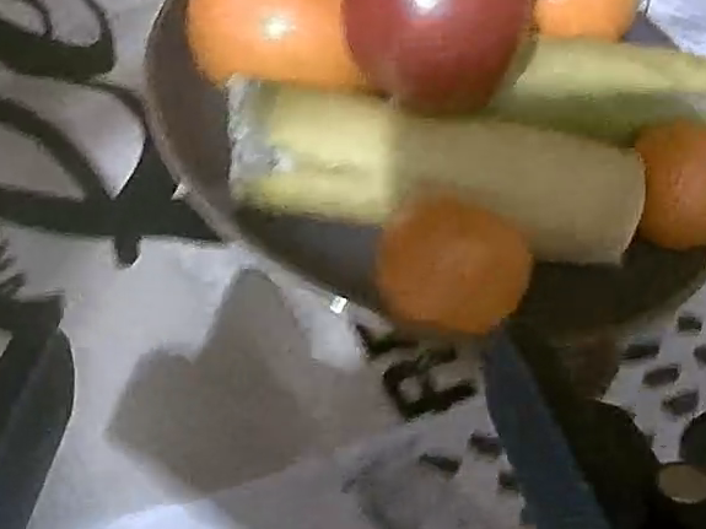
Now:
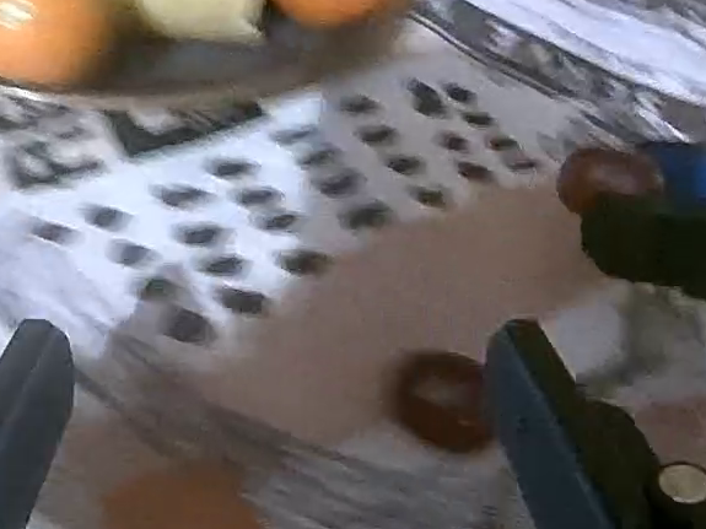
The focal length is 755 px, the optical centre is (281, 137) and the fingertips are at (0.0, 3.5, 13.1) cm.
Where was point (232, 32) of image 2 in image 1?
[600, 258]
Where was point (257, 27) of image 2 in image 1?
[622, 253]
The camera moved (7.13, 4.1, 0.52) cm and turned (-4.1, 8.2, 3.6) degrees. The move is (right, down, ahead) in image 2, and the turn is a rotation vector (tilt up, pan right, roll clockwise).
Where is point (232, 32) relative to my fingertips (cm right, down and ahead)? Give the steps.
In image 1: (600, 258)
Lens distortion: too large to triangulate
Depth ≈ 19.3 cm
Right of the camera = (x - centre x) · depth / focal length = (232 - 281) · 19.3 / 755 = -1.3 cm
Down from the camera = (y - centre y) · depth / focal length = (32 - 137) · 19.3 / 755 = -2.7 cm
Offset = (right, down, depth) - fingertips = (-1.3, -2.7, 19.3) - (0.0, 3.5, 13.1) = (-1.3, -6.2, 6.2) cm
Would the fingertips close on that exact spot? no
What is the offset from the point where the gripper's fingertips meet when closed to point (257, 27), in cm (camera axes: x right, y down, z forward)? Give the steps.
In image 1: (622, 253)
Lens distortion: too large to triangulate
Depth ≈ 19.4 cm
Right of the camera = (x - centre x) · depth / focal length = (257 - 281) · 19.4 / 755 = -0.6 cm
Down from the camera = (y - centre y) · depth / focal length = (27 - 137) · 19.4 / 755 = -2.8 cm
Offset = (right, down, depth) - fingertips = (-0.6, -2.8, 19.4) - (0.0, 3.5, 13.1) = (-0.6, -6.3, 6.3) cm
Would the fingertips close on that exact spot? no
